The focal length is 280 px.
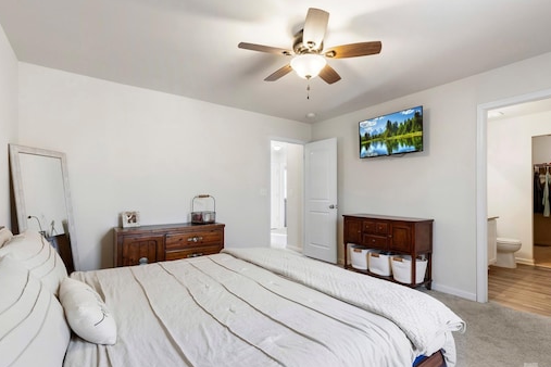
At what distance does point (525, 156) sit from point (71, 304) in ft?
20.2

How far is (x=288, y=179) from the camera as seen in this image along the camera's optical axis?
19.9 feet

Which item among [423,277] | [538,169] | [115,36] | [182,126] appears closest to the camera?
[115,36]

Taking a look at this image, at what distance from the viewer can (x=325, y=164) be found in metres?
4.79

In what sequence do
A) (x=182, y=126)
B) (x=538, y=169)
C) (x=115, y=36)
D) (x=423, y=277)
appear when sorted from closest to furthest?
(x=115, y=36), (x=423, y=277), (x=182, y=126), (x=538, y=169)

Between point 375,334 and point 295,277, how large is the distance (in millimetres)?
728

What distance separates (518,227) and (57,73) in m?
6.90

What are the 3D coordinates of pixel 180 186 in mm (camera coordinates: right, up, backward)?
(-1265, -48, -3907)

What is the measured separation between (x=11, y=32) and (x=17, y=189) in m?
1.30

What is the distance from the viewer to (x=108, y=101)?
3434mm

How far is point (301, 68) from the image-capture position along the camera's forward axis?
2265 millimetres

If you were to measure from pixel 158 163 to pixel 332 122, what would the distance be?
2.85m

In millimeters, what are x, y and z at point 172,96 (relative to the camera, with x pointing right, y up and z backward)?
(-1340, 1134, -3847)

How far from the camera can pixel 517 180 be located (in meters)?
4.69

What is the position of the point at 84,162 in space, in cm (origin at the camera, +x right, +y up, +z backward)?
(-212, 23, -329)

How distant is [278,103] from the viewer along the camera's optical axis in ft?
13.5

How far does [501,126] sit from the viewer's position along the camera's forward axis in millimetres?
4881

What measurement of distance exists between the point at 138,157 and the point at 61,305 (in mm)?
2647

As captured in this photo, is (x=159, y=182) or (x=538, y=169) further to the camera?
(x=538, y=169)

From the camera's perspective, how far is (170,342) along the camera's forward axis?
1.10m

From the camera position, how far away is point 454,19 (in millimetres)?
2088

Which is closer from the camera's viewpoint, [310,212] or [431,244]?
[431,244]

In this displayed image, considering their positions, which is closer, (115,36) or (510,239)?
(115,36)
